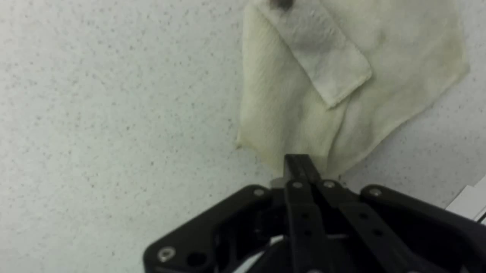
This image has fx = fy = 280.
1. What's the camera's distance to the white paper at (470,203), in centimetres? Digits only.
24.9
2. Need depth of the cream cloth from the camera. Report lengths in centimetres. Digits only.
18.9
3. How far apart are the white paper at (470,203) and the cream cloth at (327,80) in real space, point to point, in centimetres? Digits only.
18.5
